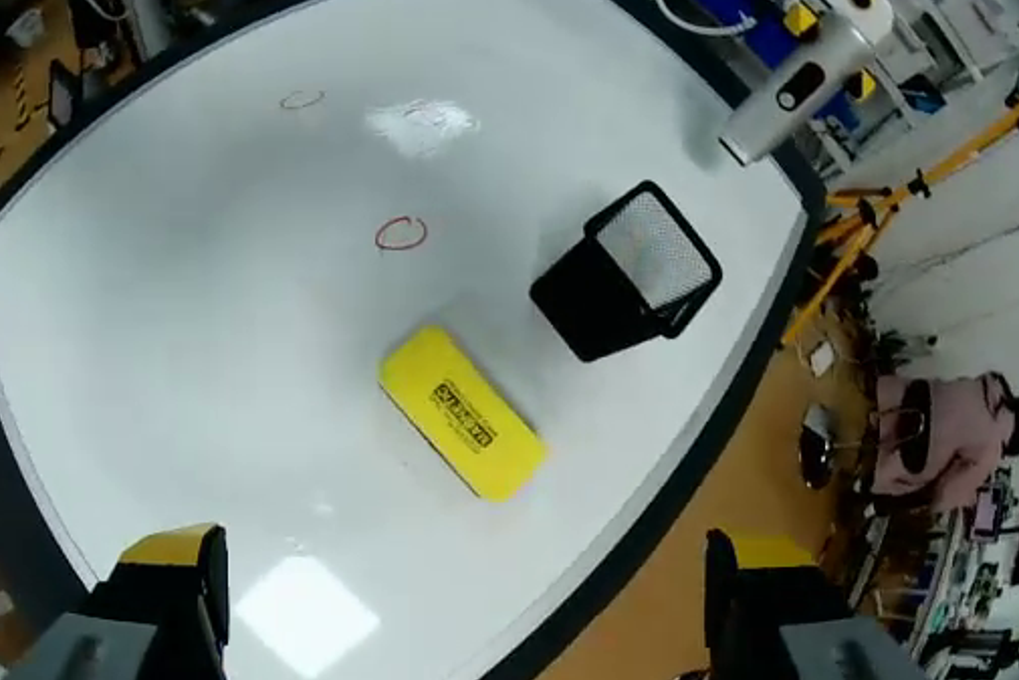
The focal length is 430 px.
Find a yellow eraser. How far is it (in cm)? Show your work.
Location: (430, 380)
Edge pixels: (402, 347), (523, 485)
Size in pixels = sqrt((523 - 402)**2 + (485 - 347)**2) = 184 px
True size ~ 11.1 cm
Distance from the camera = focal length * true size / size in pixels = 430 * 11.1 / 184 = 25.9 cm
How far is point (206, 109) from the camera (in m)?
0.281
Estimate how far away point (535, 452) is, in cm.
25.5
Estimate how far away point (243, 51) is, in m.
0.302
